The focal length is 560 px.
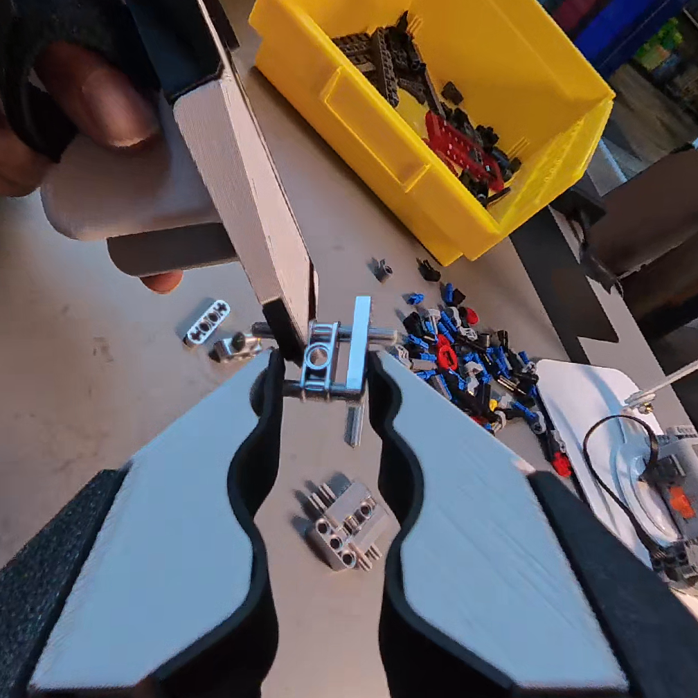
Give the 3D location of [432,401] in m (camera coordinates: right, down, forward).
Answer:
(0.017, 0.012, 0.114)

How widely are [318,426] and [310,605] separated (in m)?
0.082

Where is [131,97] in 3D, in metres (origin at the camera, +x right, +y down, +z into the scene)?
(-0.052, -0.058, 0.140)

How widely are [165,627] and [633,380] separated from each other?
52.7 cm

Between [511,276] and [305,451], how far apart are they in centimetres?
29.2

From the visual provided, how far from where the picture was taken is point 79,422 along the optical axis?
19.1cm

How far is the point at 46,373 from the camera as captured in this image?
193mm

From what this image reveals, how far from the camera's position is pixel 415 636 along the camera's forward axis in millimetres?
66

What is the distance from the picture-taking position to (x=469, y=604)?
0.069 meters

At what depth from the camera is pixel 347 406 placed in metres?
0.275

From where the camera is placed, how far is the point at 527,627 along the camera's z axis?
0.066m

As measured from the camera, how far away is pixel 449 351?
0.346 metres

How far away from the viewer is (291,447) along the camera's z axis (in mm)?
240

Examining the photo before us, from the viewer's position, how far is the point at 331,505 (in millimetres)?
228

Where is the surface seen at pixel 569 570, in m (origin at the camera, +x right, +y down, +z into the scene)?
(0.030, 0.031, 0.075)
